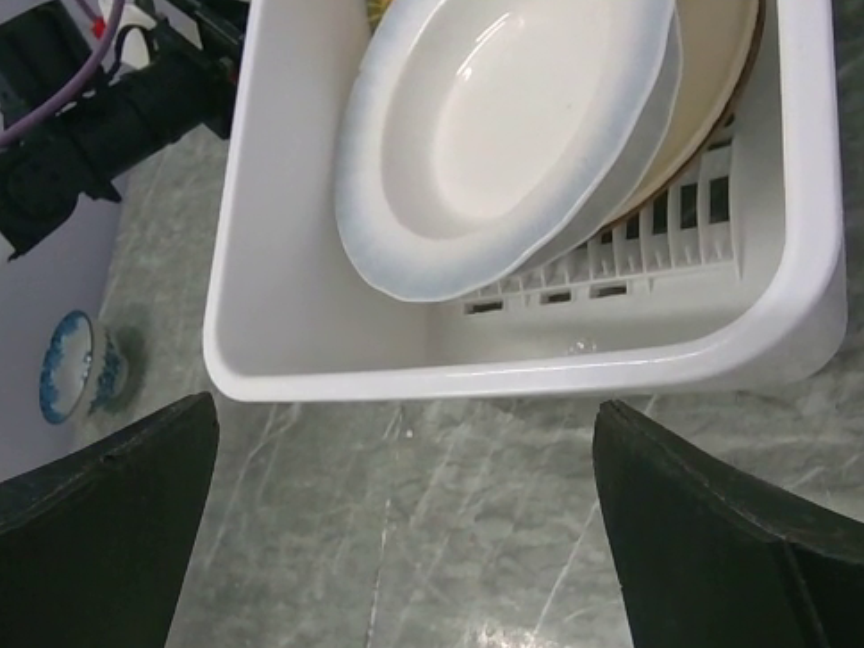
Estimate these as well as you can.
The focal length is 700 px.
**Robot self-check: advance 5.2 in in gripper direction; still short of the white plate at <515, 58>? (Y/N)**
Y.

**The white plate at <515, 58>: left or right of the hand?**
Looks like right.

